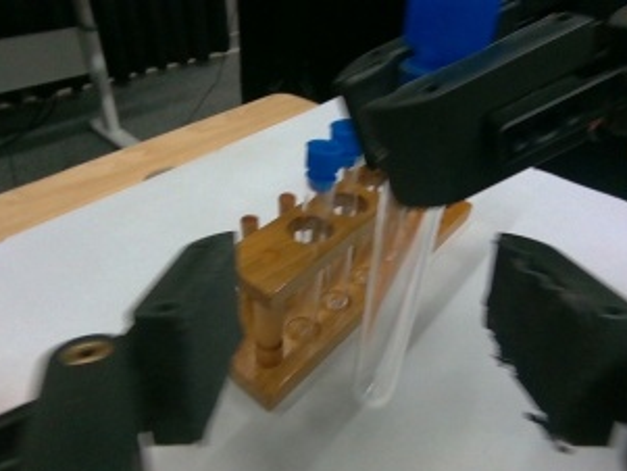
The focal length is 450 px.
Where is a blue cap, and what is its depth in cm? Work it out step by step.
Pixel: (323, 161)
Edges: (325, 140), (325, 190)
Span in the image = 190 - 140 = 50 px
True span ≈ 2.2 cm
Depth = focal length · true span / span in the image = 450 · 2.2 / 50 = 19.8 cm
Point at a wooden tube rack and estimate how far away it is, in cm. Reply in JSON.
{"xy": [288, 267], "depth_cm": 19.5}
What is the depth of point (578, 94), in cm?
7.9
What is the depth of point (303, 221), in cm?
22.0
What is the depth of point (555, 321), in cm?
7.4
